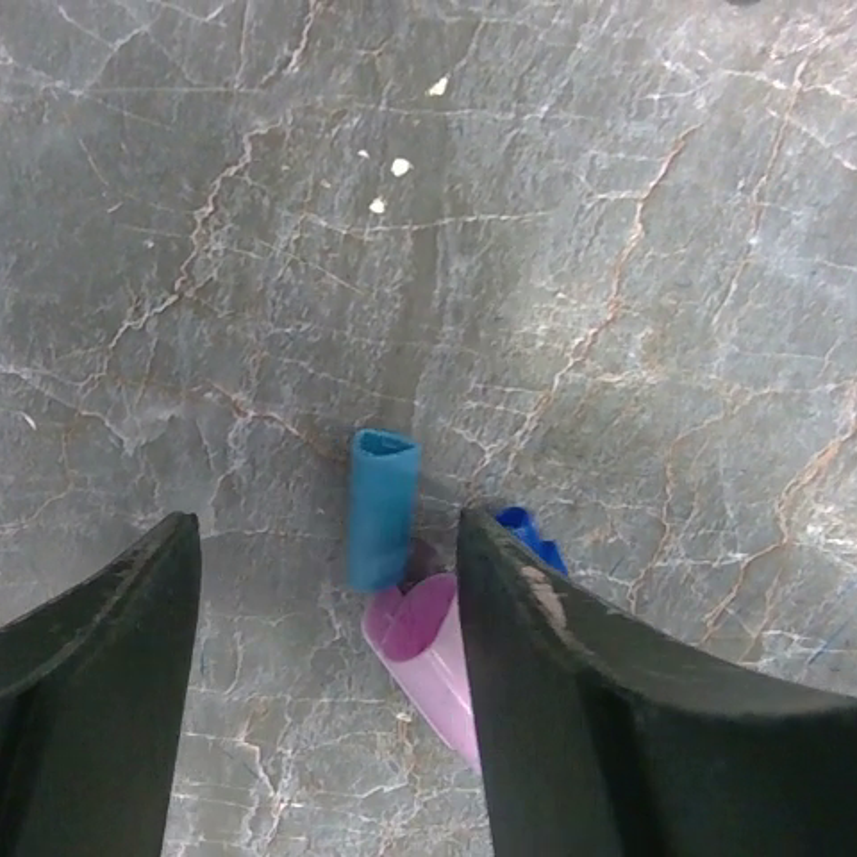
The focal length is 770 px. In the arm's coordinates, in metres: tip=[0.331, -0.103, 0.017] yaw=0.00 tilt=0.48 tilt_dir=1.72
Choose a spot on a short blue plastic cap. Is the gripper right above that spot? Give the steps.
Short blue plastic cap: pixel (382, 511)
Going straight down, the gripper lands at: (330, 507)
Error right in the image ≈ 0.011 m
Error up in the image ≈ 0.003 m
Image right, in the arm's axes = (cos(yaw), sin(yaw)) = (cos(0.00), sin(0.00)) = (1.000, 0.000)
Image up, in the arm's axes = (-sin(yaw), cos(yaw)) = (0.000, 1.000)
Move = error right * image right + error up * image up = 0.011 * (1.000, 0.000) + 0.003 * (0.000, 1.000) = (0.011, 0.003) m
Target = tip + move = (0.331, -0.103) + (0.011, 0.003) = (0.342, -0.100) m
Length of the move = sqrt(0.011^2 + 0.003^2) = 0.011 m
Lined up (within 0.02 m)? 0.011 < 0.02, so yes
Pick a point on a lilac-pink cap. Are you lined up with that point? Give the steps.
Lilac-pink cap: pixel (429, 657)
Going straight down, the gripper lands at: (330, 507)
Error right in the image ≈ 0.021 m
Error up in the image ≈ -0.020 m
Image right, in the arm's axes = (cos(yaw), sin(yaw)) = (cos(0.00), sin(0.00)) = (1.000, 0.000)
Image up, in the arm's axes = (-sin(yaw), cos(yaw)) = (0.000, 1.000)
Move = error right * image right + error up * image up = 0.021 * (1.000, 0.000) + (-0.020) * (0.000, 1.000) = (0.021, -0.020) m
Target = tip + move = (0.331, -0.103) + (0.021, -0.020) = (0.352, -0.123) m
Length of the move = sqrt(0.021^2 + (-0.020)^2) = 0.029 m
Lined up (within 0.02 m)? 0.029 >= 0.02, so no
